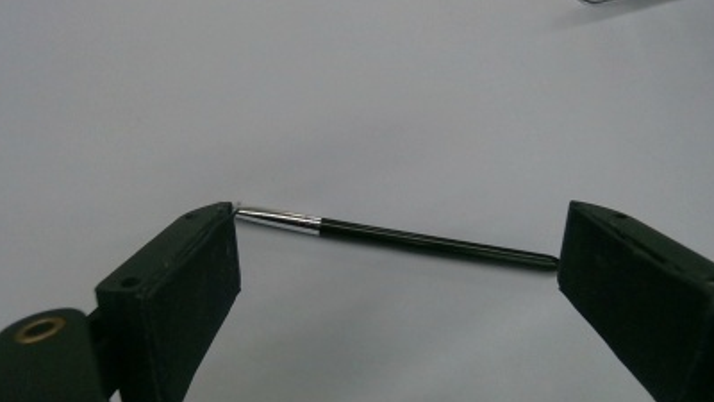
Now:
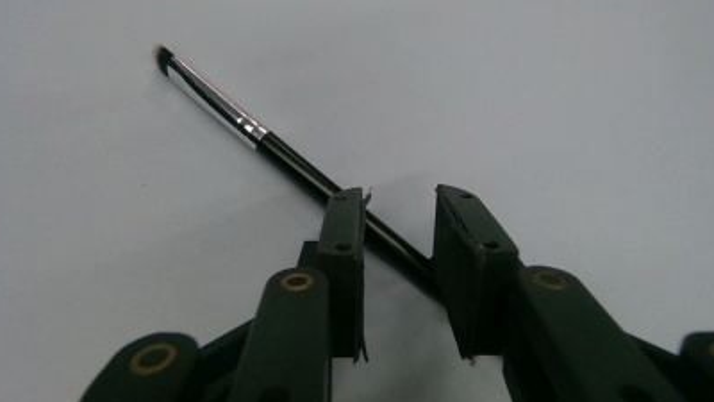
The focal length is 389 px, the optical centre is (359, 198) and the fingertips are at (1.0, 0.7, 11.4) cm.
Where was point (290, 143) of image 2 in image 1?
[343, 219]
